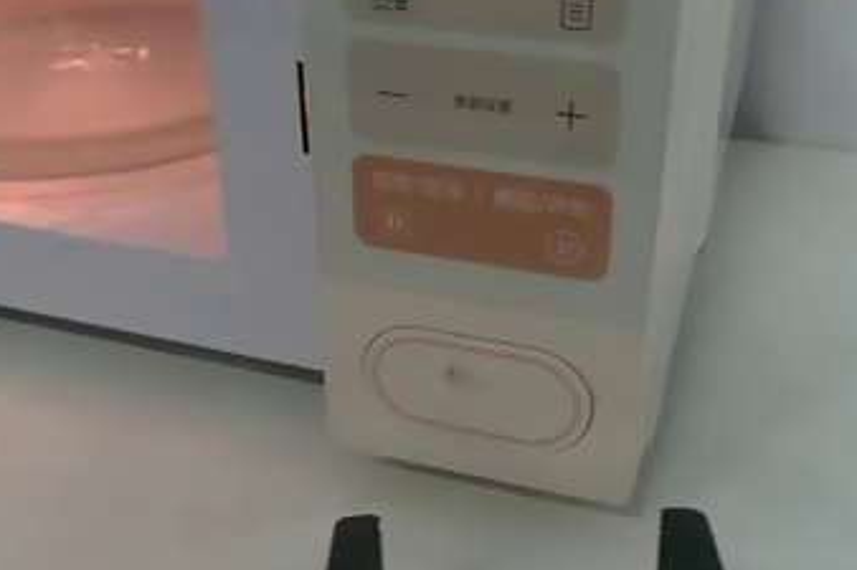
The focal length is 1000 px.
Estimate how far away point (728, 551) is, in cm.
25.7
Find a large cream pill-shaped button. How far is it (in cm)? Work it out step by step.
Location: (475, 388)
Edge pixels: (363, 367), (591, 408)
Size in pixels = √((591 − 363)² + (408 − 367)²) = 232 px
Physical size ≈ 5.7 cm
Depth = focal length × physical size ÷ size in pixels = 1000 × 5.7 ÷ 232 = 24.6 cm
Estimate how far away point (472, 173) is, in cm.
21.5
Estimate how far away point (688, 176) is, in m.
0.24
